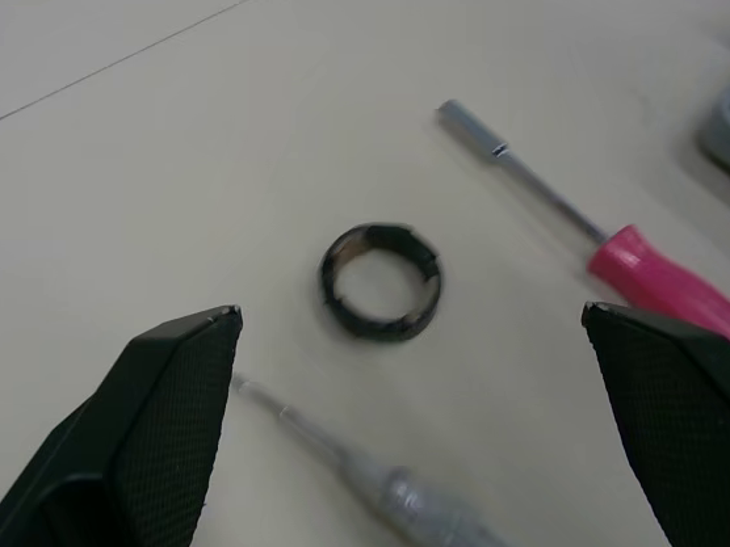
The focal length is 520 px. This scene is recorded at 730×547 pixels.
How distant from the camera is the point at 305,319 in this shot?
0.662 feet

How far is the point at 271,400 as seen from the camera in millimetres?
183

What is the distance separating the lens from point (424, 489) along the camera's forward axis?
0.537 feet

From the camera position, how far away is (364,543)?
15.8cm

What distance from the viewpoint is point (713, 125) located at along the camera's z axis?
0.732 feet

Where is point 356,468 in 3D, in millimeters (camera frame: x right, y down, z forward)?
(-3, 65, 169)

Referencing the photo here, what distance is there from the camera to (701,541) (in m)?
0.066

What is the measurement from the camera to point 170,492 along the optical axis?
6.8cm

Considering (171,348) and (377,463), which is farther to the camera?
(377,463)

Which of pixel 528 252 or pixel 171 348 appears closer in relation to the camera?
pixel 171 348

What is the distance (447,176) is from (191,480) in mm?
188

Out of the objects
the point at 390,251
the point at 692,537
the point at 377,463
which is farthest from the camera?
the point at 390,251

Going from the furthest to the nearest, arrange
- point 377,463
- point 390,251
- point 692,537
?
point 390,251, point 377,463, point 692,537

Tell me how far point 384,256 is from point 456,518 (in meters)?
0.103

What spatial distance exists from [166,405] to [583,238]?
7.54 inches

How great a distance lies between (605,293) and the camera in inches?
8.00

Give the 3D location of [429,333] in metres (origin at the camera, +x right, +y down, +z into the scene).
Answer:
(0.024, 0.023, 0.195)

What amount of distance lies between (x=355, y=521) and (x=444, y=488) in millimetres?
31

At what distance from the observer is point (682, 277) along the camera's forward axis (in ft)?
0.598

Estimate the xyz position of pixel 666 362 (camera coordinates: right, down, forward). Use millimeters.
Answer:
(44, 13, 74)

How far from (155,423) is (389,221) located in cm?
16.9

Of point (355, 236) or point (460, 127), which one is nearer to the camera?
point (355, 236)

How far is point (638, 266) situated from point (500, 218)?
0.059 m
